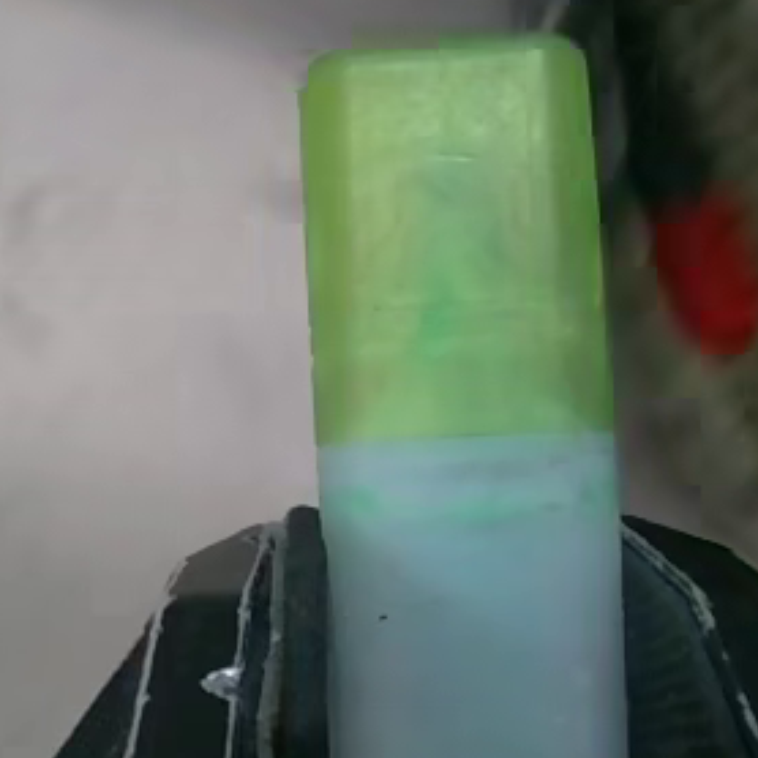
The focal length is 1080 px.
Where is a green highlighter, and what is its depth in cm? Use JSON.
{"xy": [456, 293], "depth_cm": 8.2}
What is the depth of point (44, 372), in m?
0.171
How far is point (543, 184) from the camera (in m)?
0.084
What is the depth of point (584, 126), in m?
0.087
